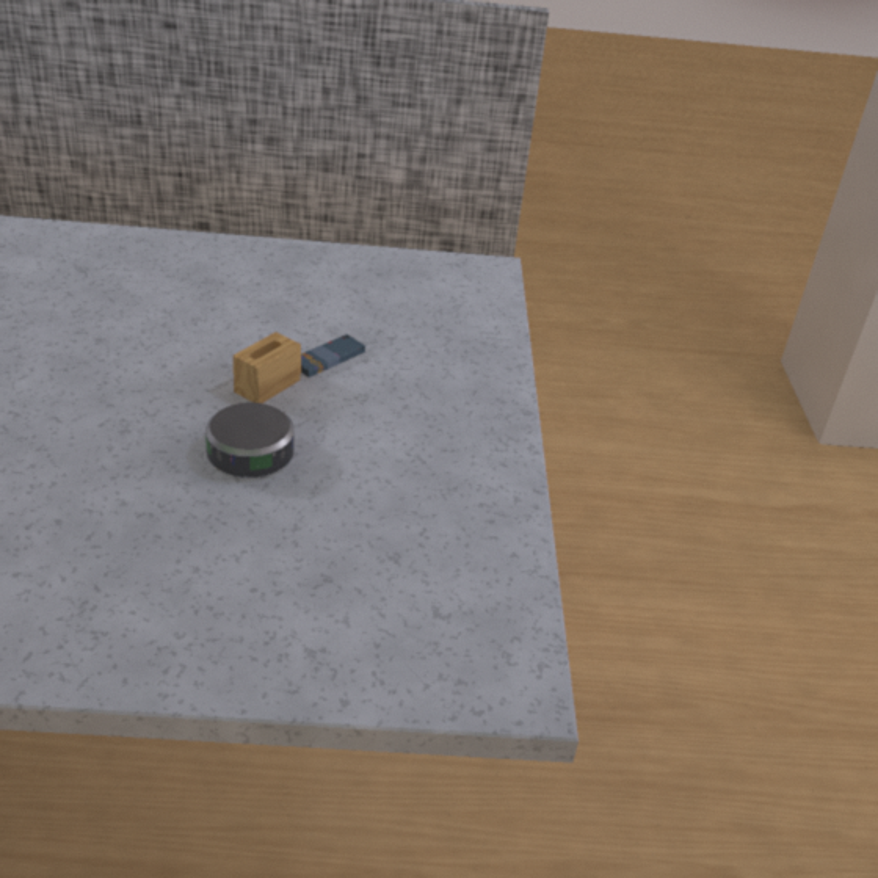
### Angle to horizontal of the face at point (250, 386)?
around 90 deg

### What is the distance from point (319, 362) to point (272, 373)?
around 7 cm

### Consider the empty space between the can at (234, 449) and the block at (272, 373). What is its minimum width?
around 4 cm

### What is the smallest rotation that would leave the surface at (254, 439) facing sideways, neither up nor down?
around 90 deg

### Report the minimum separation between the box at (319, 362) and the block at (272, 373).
around 1 cm

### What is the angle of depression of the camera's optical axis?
around 37 deg

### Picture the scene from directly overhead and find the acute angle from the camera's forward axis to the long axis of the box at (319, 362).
around 40 deg

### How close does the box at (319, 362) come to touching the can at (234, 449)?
around 10 cm

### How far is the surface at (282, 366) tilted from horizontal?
around 89 deg

